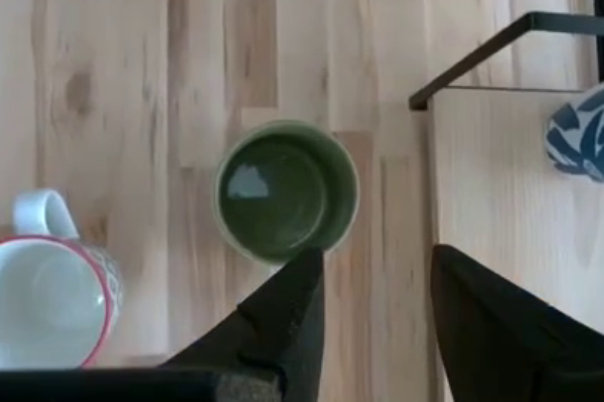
If the patterned mug at (34, 295) is dragged toward the olive green mug at (286, 189), which side of the patterned mug at (34, 295) trails, right or left?
Options: right | left
Answer: left
If the wrist camera were aimed at the olive green mug at (286, 189), which way should it pan to aim at the patterned mug at (34, 295), right or left?
Options: right | left
Answer: left
